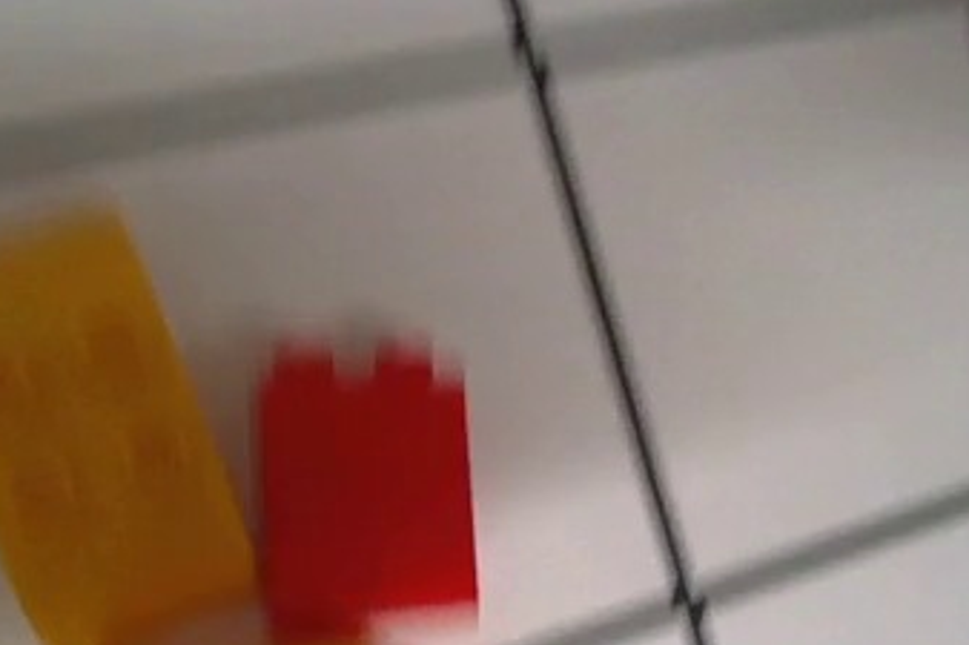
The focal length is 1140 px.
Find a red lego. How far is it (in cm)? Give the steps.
Position in the image: (362, 454)
Edge pixels: (361, 373), (372, 613)
Apparent size = √((372 − 361)² + (613 − 373)²) = 240 px
Real size ≈ 3.7 cm
Depth = focal length × real size ÷ apparent size = 1140 × 3.7 ÷ 240 = 17.6 cm
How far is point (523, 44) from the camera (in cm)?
20.0
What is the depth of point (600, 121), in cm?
20.4
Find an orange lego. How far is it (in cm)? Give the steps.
Position in the image: (55, 376)
Edge pixels: (1, 241), (158, 622)
Apparent size = √((158 − 1)² + (622 − 241)²) = 412 px
Real size ≈ 5.9 cm
Depth = focal length × real size ÷ apparent size = 1140 × 5.9 ÷ 412 = 16.3 cm
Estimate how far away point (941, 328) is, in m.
0.224
